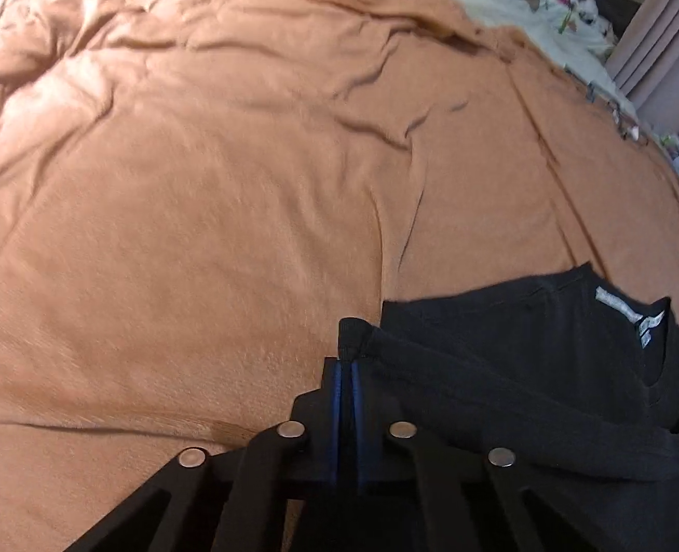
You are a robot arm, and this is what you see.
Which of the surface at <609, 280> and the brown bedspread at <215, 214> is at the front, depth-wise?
brown bedspread at <215, 214>
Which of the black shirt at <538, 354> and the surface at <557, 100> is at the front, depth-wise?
black shirt at <538, 354>
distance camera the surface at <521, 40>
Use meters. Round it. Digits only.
0.41
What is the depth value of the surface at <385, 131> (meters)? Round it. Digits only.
0.22
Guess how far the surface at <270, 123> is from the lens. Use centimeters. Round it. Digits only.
20
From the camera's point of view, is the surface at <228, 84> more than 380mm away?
no
